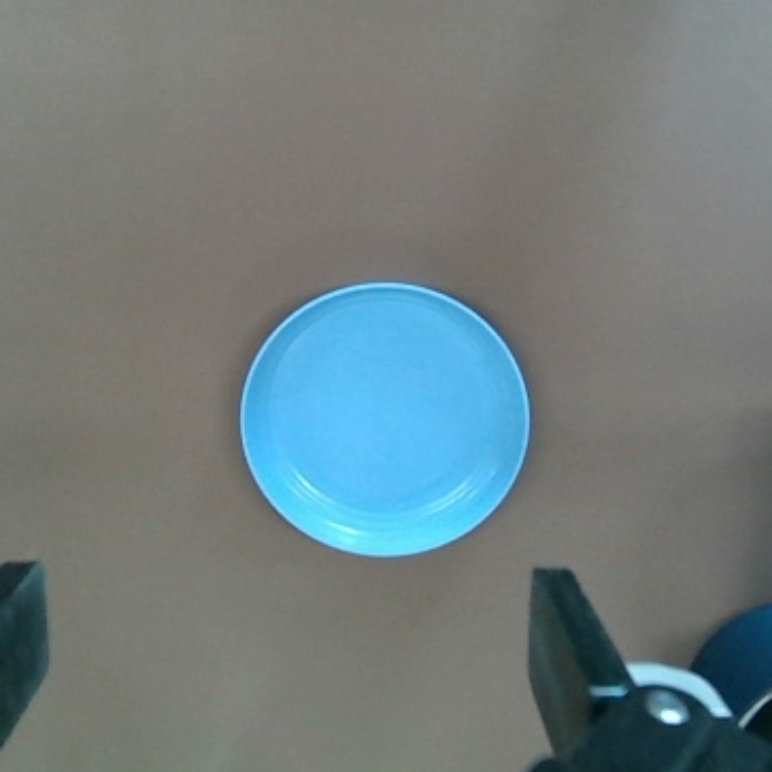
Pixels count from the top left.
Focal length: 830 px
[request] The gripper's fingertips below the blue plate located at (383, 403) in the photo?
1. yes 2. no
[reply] 1.
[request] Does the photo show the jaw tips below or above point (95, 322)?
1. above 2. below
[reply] 2.
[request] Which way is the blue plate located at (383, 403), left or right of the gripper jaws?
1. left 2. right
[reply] 2.
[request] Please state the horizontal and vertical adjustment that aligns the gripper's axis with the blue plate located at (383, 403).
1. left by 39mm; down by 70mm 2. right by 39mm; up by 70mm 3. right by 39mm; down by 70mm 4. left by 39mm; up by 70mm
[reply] 3.
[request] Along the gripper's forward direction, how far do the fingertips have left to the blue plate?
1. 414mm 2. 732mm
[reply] 1.
